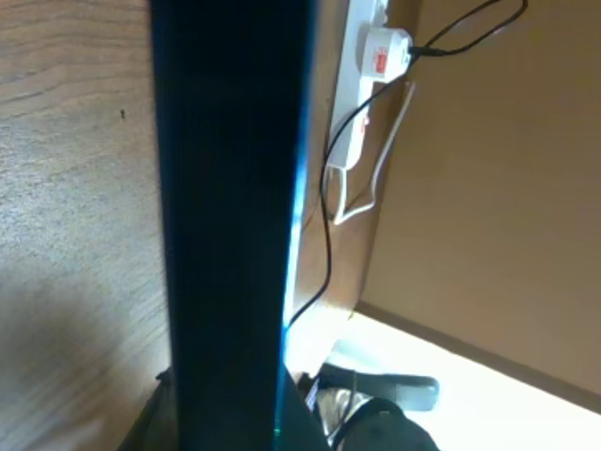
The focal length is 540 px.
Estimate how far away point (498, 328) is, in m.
0.952
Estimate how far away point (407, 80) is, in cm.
91.1
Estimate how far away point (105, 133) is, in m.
0.249
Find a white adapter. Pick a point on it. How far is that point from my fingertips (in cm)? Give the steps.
Where the fingertips would meet: at (231, 379), depth ≈ 9.5 cm
White adapter: at (375, 54), depth ≈ 51.5 cm
Ahead = object depth − fingertip depth = 51.5 − 9.5 = 42.0 cm
Right of the fingertips ≈ 13.2 cm
Down from the fingertips ≈ -16.1 cm
Distance = √(ahead² + right² + down²) = √(42.0² + 13.2² + (-16.1)²) = 46.9 cm
